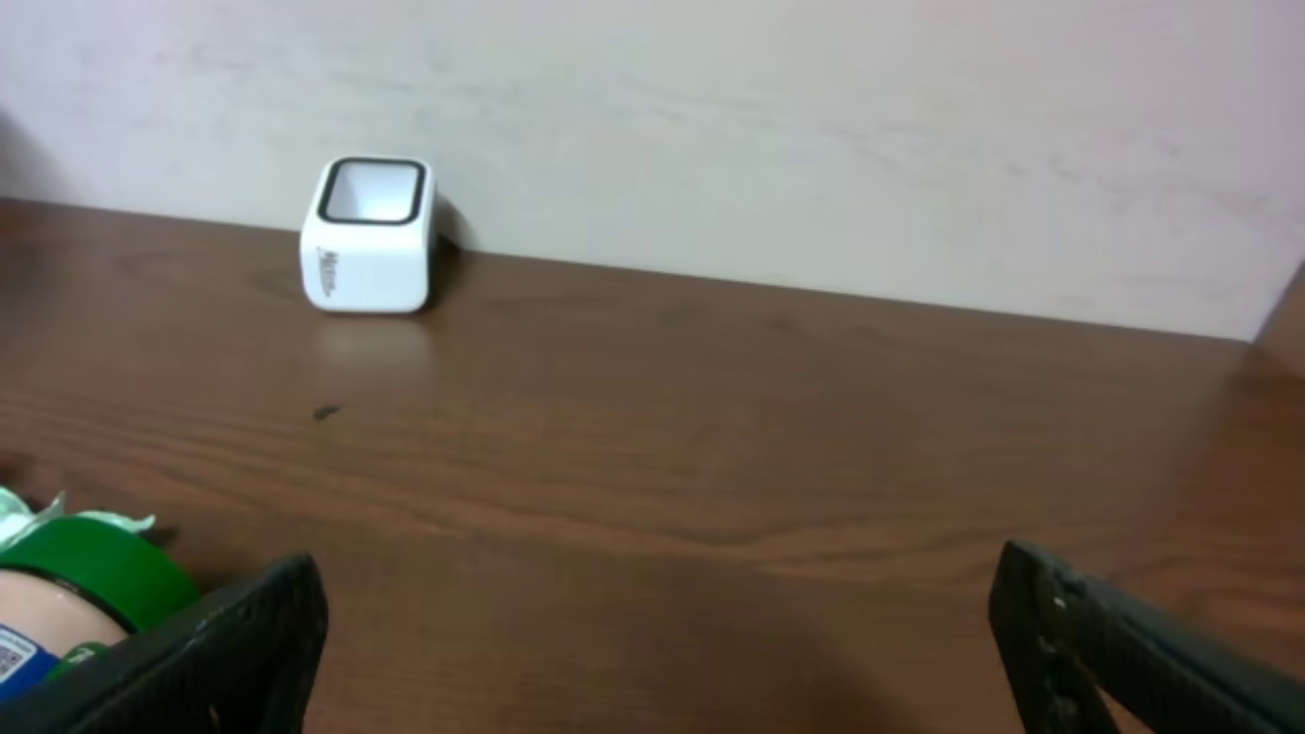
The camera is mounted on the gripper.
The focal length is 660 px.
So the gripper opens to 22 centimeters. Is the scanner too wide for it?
no
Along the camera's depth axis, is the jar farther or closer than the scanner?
closer
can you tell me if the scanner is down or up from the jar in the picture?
up
